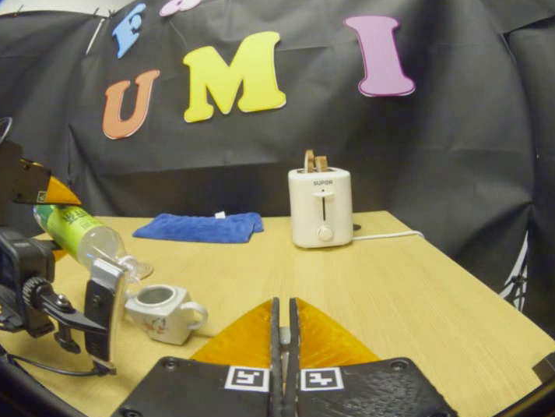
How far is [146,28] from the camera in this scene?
0.727 meters

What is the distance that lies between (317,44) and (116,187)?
93.9 cm

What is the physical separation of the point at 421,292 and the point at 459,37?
2.603 feet

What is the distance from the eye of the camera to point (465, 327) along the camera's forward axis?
172 millimetres

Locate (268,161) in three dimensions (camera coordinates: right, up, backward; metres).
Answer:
(-0.025, 0.150, -0.691)

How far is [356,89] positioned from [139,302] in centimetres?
68.4

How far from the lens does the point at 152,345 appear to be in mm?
205

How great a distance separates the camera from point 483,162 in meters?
0.486

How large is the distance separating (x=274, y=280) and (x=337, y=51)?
2.203 feet

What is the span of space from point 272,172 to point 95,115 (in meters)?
0.925

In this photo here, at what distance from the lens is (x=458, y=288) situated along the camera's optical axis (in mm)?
249

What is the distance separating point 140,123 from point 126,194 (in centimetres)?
31.4

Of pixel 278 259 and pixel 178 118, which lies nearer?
pixel 278 259

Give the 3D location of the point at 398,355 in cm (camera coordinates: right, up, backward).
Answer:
(10.6, -15.5, -16.7)

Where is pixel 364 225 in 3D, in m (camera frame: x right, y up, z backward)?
(0.216, -0.051, -0.588)

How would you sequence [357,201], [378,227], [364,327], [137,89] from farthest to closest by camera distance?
1. [137,89]
2. [357,201]
3. [378,227]
4. [364,327]

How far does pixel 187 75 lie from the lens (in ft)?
2.330

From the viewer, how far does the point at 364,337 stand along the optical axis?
0.680 feet

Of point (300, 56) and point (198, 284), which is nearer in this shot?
point (198, 284)

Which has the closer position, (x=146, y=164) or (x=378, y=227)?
(x=378, y=227)

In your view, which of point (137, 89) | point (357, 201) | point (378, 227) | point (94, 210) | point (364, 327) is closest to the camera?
point (364, 327)

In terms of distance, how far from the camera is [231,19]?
0.628 m

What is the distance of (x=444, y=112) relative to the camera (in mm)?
509
